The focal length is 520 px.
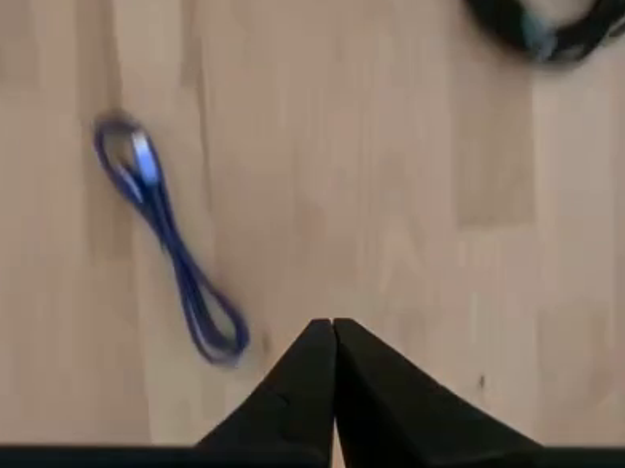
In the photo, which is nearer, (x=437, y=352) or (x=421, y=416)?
(x=421, y=416)

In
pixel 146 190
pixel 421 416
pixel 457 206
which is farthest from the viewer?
pixel 457 206

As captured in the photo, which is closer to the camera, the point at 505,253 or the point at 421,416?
the point at 421,416

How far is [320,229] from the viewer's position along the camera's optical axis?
296 millimetres

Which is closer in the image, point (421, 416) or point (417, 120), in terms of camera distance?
point (421, 416)

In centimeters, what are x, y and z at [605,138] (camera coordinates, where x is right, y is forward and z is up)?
(16.6, 30.8, 5.5)

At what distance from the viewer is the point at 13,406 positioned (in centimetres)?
28.6

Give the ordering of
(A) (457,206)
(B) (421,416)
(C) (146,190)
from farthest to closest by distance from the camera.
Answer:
1. (A) (457,206)
2. (C) (146,190)
3. (B) (421,416)

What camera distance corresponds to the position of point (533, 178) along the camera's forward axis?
1.002 ft

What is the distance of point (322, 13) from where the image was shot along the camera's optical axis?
11.44 inches

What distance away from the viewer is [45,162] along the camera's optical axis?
0.923 ft

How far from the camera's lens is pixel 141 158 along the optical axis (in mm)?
280

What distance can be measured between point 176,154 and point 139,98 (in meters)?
0.037

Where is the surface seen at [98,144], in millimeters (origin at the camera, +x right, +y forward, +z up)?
(-119, 281, 50)

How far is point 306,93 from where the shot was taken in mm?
292

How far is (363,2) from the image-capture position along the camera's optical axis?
0.959 feet

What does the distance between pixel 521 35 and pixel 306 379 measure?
276 millimetres

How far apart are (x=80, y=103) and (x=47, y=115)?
2.0 cm

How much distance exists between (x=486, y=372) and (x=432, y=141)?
139mm

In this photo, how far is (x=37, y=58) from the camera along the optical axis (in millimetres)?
278

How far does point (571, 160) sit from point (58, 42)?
29.7 centimetres

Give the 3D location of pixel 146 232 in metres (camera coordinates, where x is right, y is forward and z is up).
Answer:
(-0.095, 0.288, 0.001)

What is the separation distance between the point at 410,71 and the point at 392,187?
0.066 m
